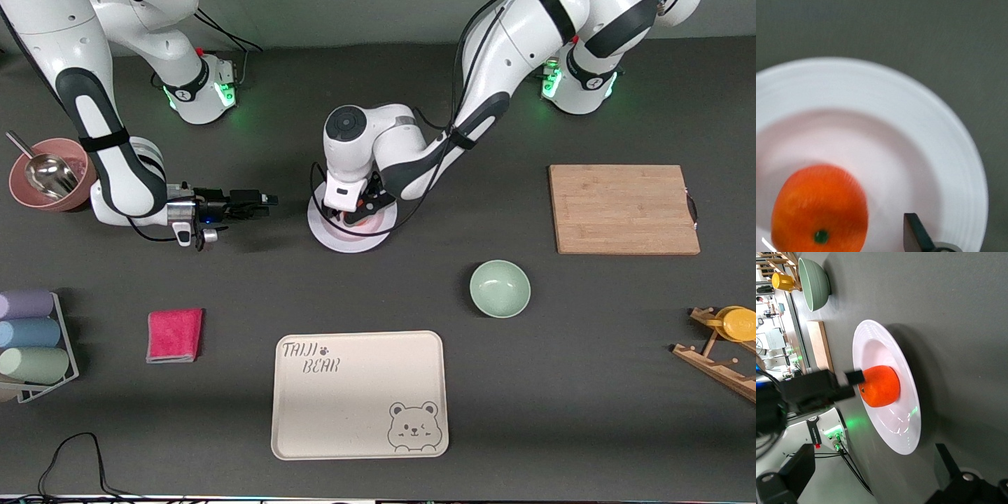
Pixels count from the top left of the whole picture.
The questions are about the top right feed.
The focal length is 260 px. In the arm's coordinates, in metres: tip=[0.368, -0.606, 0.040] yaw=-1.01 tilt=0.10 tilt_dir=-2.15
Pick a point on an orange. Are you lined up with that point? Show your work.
Orange: at (821, 218)
Spot straight below the gripper: (829, 230)
Error right in the picture ≈ -0.005 m
Error up in the picture ≈ 0.013 m
Picture right, in the arm's axes = (cos(yaw), sin(yaw)) = (cos(-1.01), sin(-1.01)) = (0.532, -0.847)
Picture up, in the arm's axes = (-sin(yaw), cos(yaw)) = (0.847, 0.532)
Move = error right × picture right + error up × picture up = -0.005 × (0.532, -0.847) + 0.013 × (0.847, 0.532) = (0.008, 0.011) m
New position = tip + move = (0.368, -0.606) + (0.008, 0.011) = (0.376, -0.595) m
Distance to move = √(0.008² + 0.011²) = 0.014 m
Lined up (within 0.02 m)? 0.014 < 0.02, so yes
